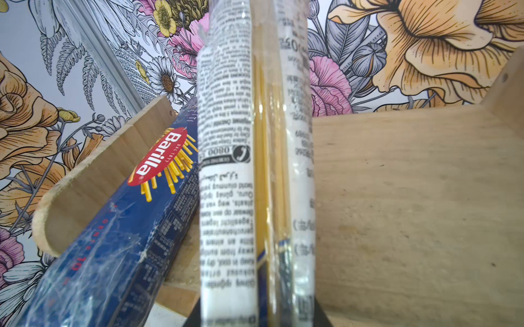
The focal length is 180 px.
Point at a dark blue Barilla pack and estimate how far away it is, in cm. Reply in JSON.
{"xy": [99, 286], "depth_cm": 9.8}
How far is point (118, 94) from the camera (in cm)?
58.3
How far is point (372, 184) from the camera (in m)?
0.155
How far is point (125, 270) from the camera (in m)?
0.105
